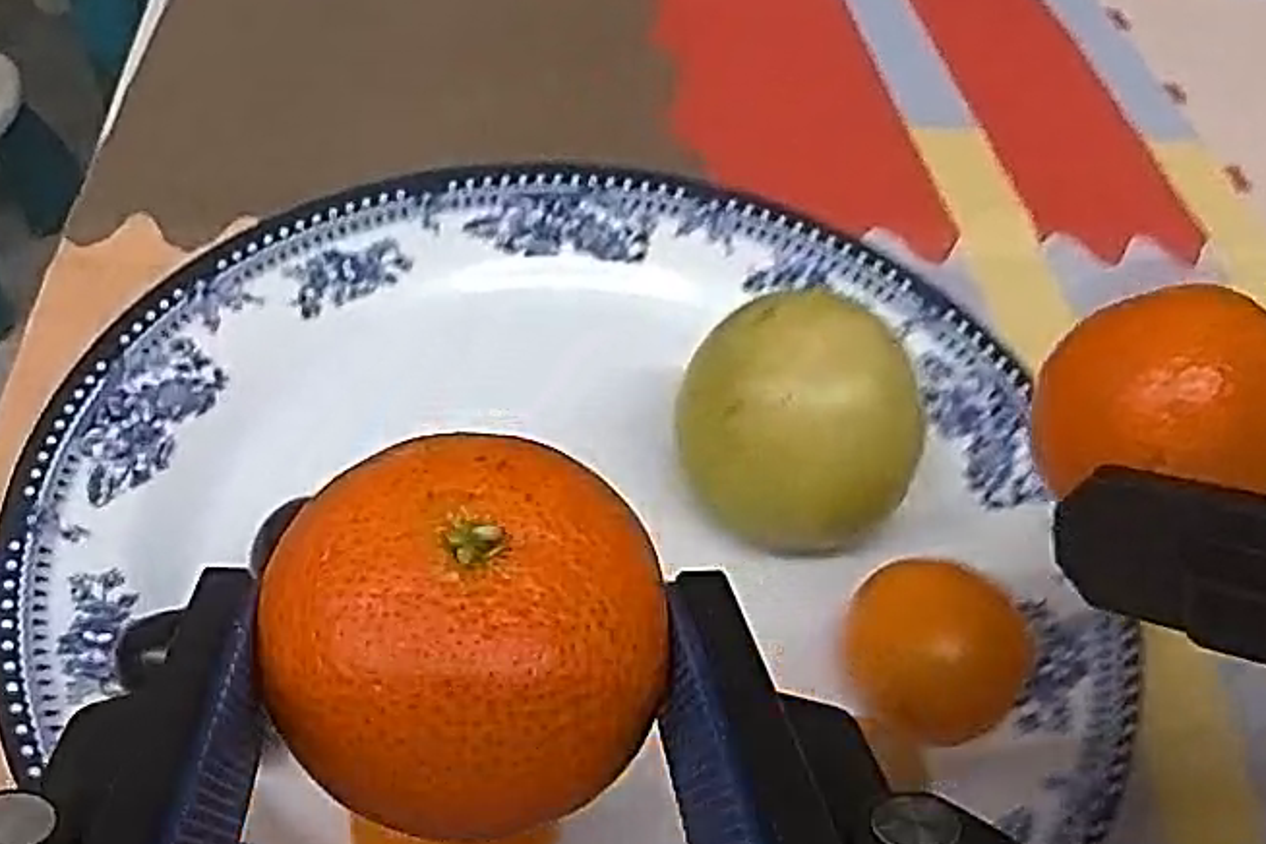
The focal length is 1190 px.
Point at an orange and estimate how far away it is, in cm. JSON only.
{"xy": [469, 604], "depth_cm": 9.7}
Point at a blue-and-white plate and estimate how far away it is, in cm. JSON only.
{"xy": [544, 299], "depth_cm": 27.4}
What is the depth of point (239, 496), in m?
0.23
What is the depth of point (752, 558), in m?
0.22
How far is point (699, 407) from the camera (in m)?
0.22
